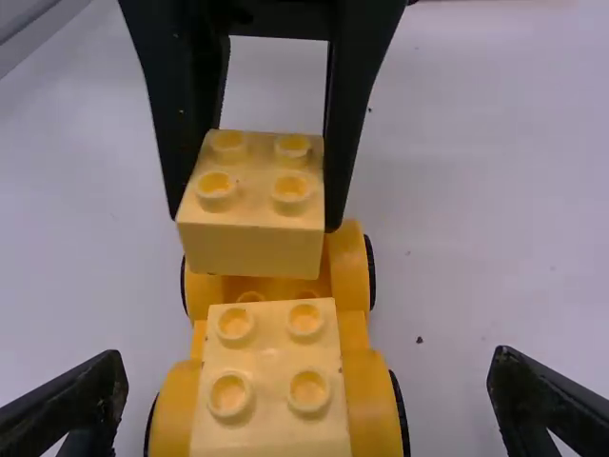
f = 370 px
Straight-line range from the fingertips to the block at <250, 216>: 43 millimeters.
